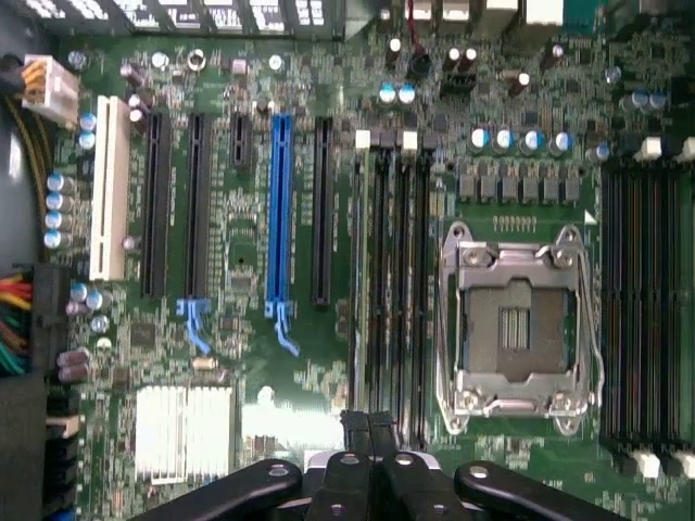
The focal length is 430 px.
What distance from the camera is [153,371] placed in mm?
212

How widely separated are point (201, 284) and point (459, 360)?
0.133 m

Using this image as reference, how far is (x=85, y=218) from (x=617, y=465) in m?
0.290

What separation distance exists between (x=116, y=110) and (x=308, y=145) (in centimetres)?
9.3

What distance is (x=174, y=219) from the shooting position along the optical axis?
214 millimetres

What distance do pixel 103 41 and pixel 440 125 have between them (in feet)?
0.582

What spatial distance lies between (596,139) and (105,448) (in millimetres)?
293

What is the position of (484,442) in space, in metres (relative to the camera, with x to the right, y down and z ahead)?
(0.069, 0.088, 0.211)

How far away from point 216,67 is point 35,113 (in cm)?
8.8

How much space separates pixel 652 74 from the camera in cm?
21.9

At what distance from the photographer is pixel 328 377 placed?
0.212 m

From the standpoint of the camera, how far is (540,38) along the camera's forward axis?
7.92 inches

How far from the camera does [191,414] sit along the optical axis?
7.95 inches

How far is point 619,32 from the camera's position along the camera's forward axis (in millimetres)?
210

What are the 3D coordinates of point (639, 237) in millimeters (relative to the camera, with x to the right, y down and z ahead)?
(147, -14, 213)

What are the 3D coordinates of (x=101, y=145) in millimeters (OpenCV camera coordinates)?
(-116, -57, 200)

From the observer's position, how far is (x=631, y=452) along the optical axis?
201 millimetres

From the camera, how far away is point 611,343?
0.212 meters
